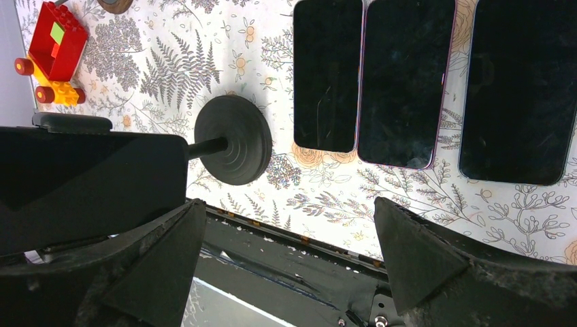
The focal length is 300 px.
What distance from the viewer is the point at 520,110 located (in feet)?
0.737

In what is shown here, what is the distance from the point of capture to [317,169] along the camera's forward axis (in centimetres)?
32.9

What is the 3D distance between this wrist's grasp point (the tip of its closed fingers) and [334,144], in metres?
0.167

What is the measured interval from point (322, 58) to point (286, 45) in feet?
0.152

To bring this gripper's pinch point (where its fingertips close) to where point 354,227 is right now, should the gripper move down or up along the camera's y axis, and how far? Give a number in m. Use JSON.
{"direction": "down", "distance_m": 0.049}

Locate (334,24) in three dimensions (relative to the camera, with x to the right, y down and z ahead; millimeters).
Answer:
(40, -133, 274)

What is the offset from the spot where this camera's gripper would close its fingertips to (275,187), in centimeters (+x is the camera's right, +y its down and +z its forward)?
(-1.8, 0.7, 21.3)

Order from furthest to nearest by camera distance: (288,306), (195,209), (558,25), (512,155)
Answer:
(288,306) > (512,155) > (558,25) > (195,209)

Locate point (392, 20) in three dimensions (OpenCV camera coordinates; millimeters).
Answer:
(86, -125, 250)

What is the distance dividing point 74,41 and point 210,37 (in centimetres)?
26.6

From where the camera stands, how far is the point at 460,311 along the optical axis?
0.239 ft

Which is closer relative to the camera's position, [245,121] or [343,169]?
[343,169]

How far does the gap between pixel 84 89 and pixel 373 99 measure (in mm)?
498

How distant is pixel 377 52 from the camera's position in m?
0.262

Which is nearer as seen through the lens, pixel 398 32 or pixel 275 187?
pixel 398 32

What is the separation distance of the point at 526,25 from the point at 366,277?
27.1 centimetres

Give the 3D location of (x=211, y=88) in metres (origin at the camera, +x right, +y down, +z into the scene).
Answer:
(-0.100, -0.099, 0.370)

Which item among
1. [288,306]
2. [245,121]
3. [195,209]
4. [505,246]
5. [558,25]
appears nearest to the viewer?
[195,209]

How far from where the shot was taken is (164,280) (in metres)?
0.100

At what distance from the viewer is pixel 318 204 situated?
340 mm

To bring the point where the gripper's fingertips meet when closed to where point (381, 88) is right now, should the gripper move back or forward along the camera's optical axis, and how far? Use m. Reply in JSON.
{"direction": "forward", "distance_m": 0.120}

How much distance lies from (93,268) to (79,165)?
168 mm

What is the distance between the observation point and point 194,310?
509mm

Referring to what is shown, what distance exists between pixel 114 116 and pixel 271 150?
0.306 m

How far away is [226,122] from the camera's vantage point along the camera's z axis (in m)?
0.354

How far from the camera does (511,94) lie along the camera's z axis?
0.225 metres
